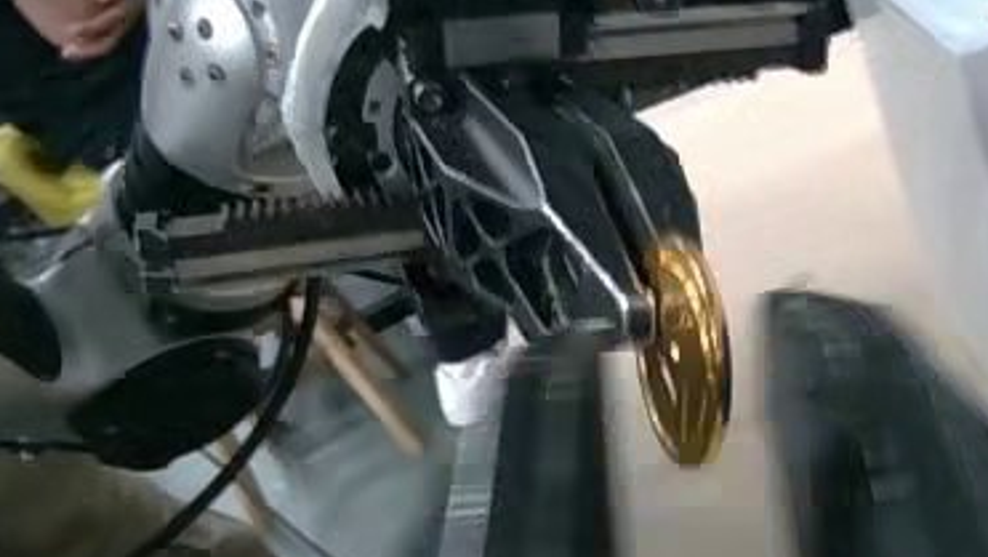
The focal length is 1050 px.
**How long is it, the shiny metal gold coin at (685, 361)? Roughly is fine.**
around 25 mm

